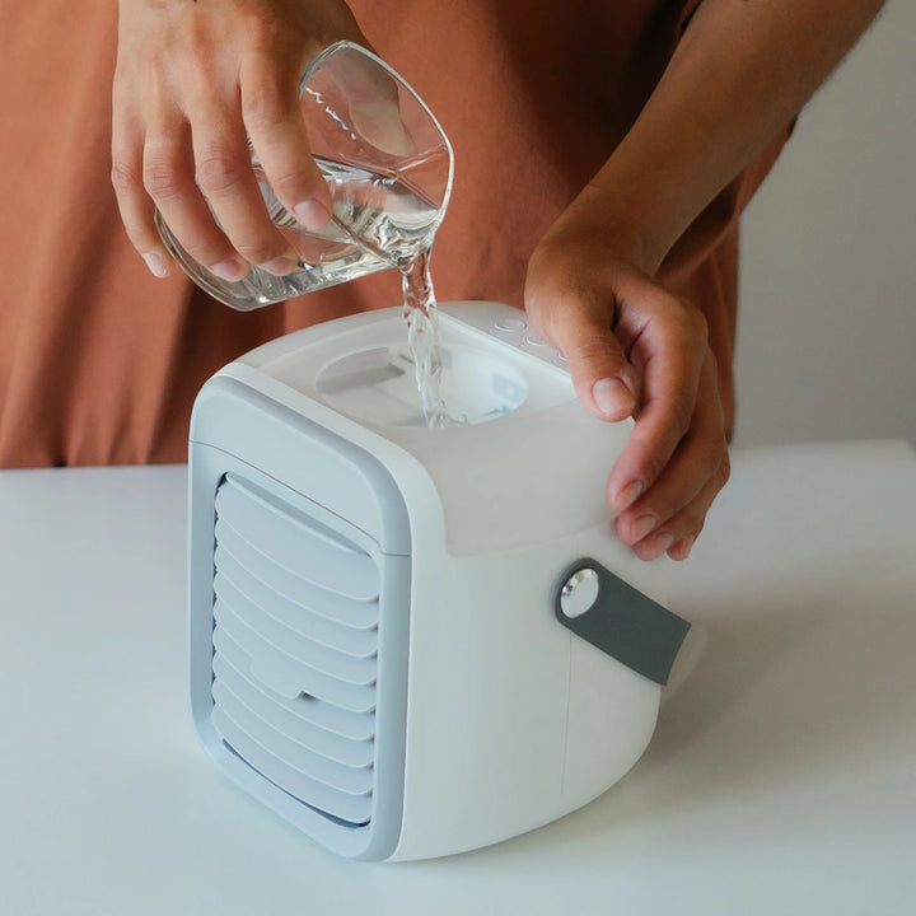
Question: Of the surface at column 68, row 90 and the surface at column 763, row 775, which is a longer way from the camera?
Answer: The surface at column 68, row 90.

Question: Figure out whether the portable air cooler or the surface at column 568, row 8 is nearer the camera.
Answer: The portable air cooler.

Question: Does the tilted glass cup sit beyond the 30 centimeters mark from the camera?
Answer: Yes.

